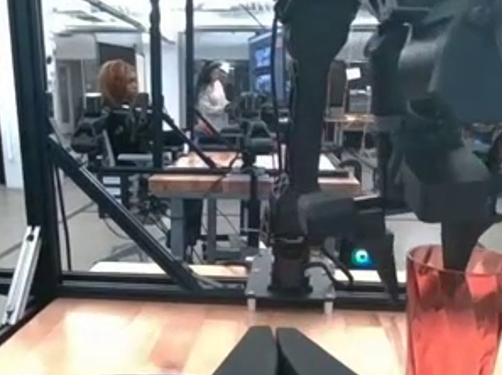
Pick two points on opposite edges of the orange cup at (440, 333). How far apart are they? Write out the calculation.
Real size ≈ 7.9 cm
Endpoints: (408, 325), (497, 349)
Size in the image = √((497 − 408)² + (349 − 325)²) = 92 px
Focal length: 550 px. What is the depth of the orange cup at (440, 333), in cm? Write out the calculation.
Distance = focal length × real size ÷ size in the image = 550 × 7.9 ÷ 92 = 47.2 cm
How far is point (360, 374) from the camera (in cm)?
62.6
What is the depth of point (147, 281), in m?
0.879
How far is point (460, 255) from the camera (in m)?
0.468
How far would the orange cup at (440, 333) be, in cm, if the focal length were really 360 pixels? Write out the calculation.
Distance = focal length × real size ÷ size in the image = 360 × 7.9 ÷ 92 = 30.9 cm
